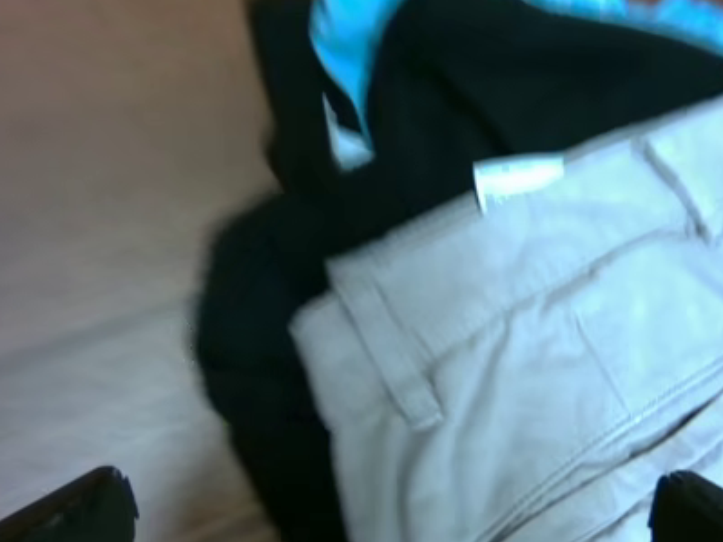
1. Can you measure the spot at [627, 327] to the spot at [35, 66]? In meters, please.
0.236 m
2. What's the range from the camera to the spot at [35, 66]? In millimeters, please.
228 mm
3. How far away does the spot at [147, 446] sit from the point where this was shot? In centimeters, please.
20.1 cm
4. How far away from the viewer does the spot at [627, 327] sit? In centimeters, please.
19.5 cm
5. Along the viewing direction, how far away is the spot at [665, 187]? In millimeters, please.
211 mm
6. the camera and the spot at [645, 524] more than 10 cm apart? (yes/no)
yes
